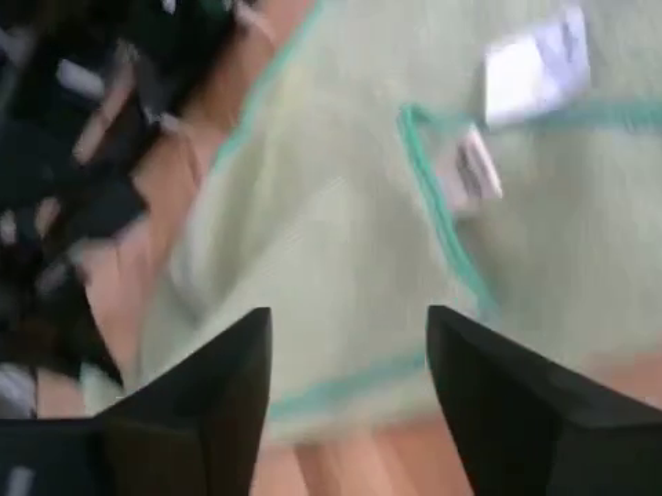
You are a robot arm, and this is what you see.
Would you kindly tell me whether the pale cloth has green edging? Yes, it does.
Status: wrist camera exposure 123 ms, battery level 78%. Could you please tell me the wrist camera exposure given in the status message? The wrist camera exposure is 123 ms.
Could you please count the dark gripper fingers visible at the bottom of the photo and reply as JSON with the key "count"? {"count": 2}
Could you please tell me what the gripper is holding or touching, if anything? The gripper does not appear to be holding anything; its jaws are open above the pale fabric.
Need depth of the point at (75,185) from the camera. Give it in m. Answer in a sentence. I'd estimate 0.230 m.
